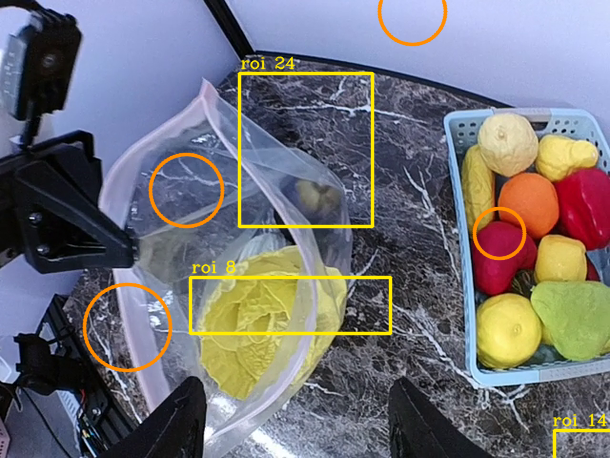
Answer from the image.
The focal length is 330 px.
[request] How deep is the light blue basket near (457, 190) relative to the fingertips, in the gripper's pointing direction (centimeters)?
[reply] 22.5
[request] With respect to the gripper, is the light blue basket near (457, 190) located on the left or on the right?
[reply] right
